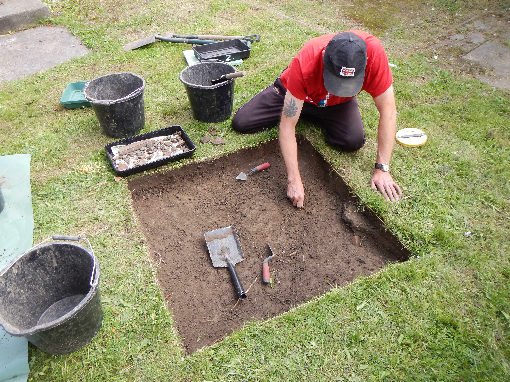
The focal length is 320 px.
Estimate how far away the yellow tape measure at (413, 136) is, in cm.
361.5
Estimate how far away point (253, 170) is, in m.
3.48
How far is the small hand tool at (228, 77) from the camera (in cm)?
344.9
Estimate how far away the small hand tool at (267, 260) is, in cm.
264.3
